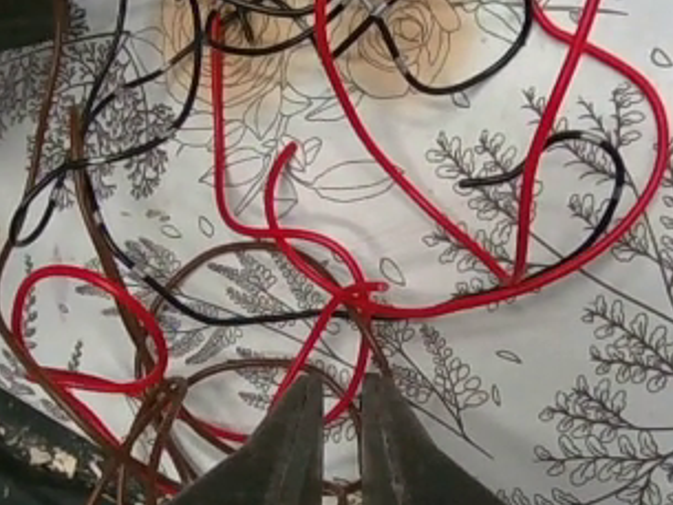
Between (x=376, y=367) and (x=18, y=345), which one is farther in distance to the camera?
(x=18, y=345)

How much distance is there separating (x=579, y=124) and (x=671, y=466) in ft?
0.208

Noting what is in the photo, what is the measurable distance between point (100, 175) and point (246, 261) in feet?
0.157

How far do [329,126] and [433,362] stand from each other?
0.054 m

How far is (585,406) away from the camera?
0.157m

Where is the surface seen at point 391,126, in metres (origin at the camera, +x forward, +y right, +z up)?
(0.177, 0.011, 0.025)

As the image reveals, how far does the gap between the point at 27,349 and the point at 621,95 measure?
15.9 cm

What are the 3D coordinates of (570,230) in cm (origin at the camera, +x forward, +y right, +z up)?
(15.9, 4.3, 0.4)

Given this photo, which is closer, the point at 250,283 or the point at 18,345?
the point at 250,283

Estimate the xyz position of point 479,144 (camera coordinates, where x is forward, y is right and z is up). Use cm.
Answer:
(16.8, 2.8, 2.1)

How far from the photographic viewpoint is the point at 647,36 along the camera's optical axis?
6.03 inches

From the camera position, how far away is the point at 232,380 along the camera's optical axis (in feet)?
0.640

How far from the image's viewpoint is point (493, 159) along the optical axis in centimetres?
16.6

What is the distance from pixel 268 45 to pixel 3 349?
11.0 cm

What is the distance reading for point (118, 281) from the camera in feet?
0.689

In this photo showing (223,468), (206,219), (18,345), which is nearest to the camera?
(223,468)

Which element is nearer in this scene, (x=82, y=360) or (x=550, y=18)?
(x=550, y=18)

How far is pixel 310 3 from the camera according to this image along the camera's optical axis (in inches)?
7.32

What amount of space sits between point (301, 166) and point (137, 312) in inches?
2.13

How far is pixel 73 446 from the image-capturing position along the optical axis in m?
0.231

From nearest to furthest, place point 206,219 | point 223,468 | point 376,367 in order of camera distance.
point 223,468 < point 376,367 < point 206,219

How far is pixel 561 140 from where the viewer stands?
16.0 centimetres

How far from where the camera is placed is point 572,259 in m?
0.158
